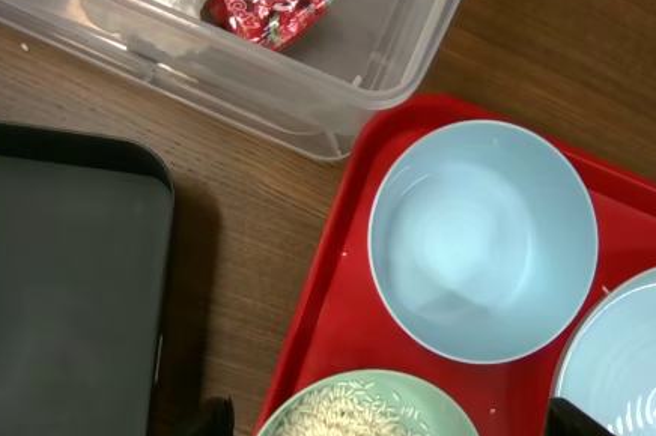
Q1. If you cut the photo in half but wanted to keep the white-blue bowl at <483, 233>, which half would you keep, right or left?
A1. right

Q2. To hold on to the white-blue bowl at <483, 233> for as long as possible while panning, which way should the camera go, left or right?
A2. right

